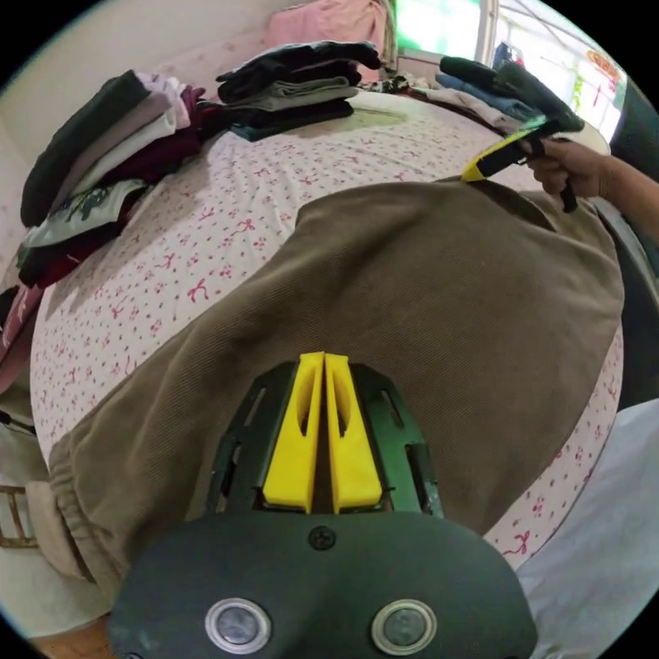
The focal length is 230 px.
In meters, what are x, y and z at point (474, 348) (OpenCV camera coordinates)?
(0.110, 0.012, 0.157)

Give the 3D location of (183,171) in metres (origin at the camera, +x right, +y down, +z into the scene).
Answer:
(-0.295, -0.337, 0.364)

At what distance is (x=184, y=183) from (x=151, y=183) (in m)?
0.108

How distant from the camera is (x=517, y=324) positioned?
16.7 cm

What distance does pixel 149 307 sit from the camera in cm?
21.6

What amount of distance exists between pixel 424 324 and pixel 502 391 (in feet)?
0.265

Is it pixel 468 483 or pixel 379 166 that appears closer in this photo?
pixel 468 483

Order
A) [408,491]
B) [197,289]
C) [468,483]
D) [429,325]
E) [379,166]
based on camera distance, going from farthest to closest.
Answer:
[379,166] → [197,289] → [429,325] → [468,483] → [408,491]

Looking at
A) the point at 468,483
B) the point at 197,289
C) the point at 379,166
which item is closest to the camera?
the point at 468,483

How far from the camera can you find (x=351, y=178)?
0.286 meters

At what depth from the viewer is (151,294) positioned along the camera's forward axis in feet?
0.735

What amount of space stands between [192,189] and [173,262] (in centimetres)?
18.3

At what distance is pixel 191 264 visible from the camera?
0.237 m

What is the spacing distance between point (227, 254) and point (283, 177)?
159 millimetres

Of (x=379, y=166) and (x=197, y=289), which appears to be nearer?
(x=197, y=289)

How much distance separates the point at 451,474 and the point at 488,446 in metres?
0.035

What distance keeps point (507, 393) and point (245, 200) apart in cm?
35.9

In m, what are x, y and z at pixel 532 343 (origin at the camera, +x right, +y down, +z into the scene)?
(0.178, 0.006, 0.157)

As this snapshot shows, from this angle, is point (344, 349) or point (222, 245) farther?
point (222, 245)

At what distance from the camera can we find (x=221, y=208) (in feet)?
0.911

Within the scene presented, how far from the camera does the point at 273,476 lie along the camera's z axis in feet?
0.197

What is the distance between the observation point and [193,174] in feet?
1.143

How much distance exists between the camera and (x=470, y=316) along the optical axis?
0.572ft
